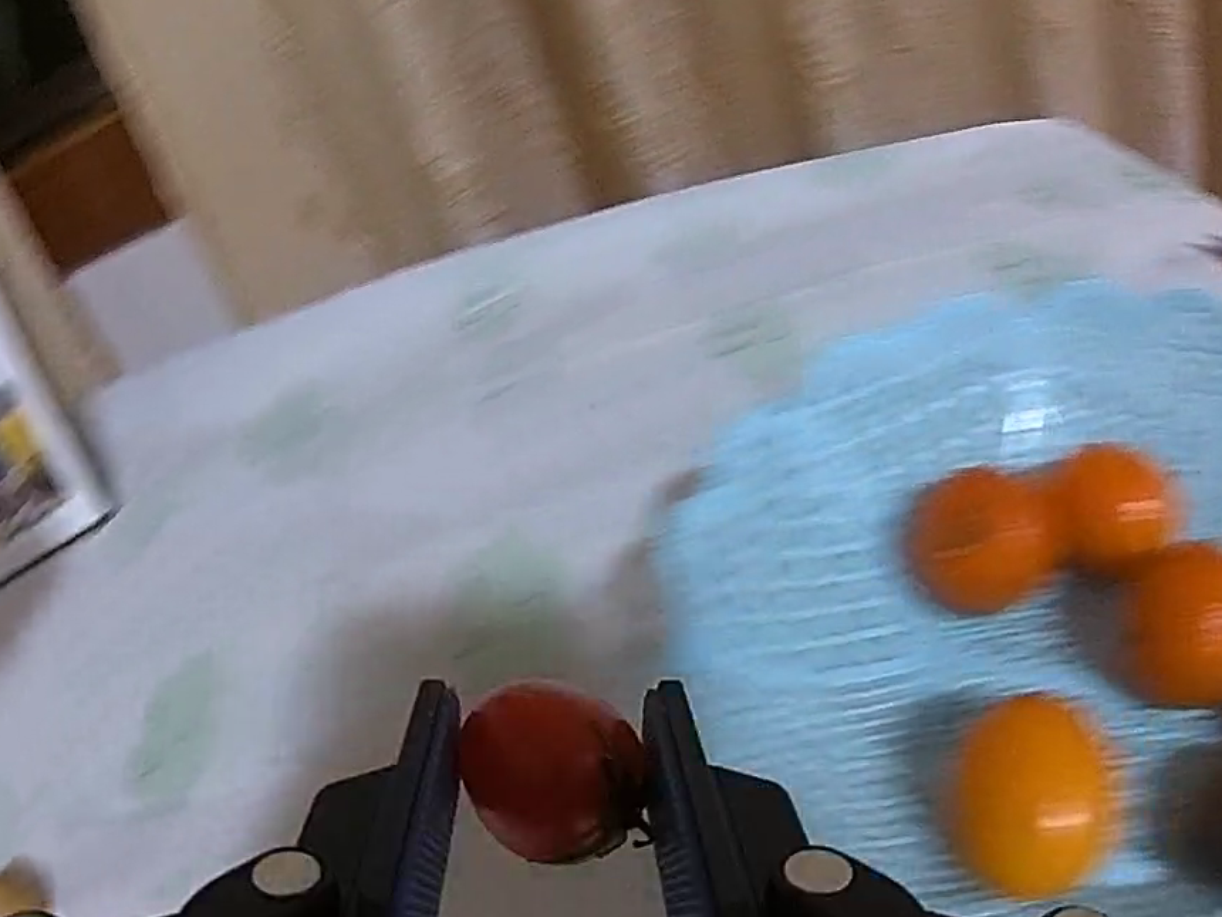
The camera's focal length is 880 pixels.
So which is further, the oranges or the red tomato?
oranges
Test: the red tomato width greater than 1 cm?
yep
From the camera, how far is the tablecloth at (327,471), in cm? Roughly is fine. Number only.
38
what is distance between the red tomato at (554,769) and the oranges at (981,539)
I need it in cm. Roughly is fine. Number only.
14
